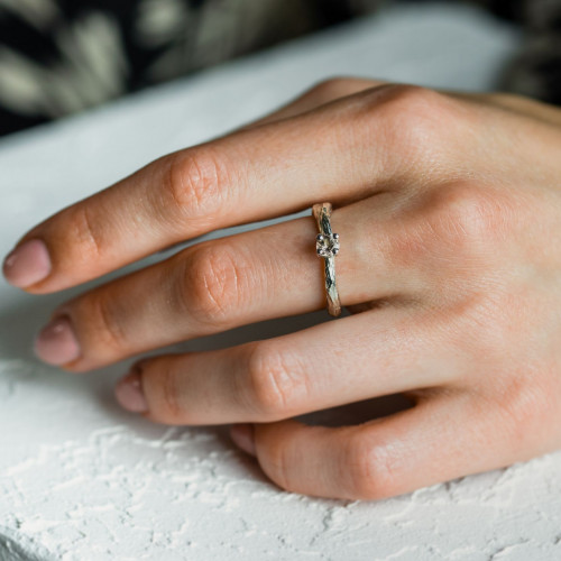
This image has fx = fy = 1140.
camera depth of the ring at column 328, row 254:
0.197 meters.
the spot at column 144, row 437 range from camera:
0.209 meters.
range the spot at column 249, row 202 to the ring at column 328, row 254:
0.018 meters.
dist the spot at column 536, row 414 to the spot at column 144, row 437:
0.070 meters.
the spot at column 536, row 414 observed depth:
0.200 meters.
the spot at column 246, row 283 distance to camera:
0.198 meters.
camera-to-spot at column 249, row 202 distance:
0.203 meters.
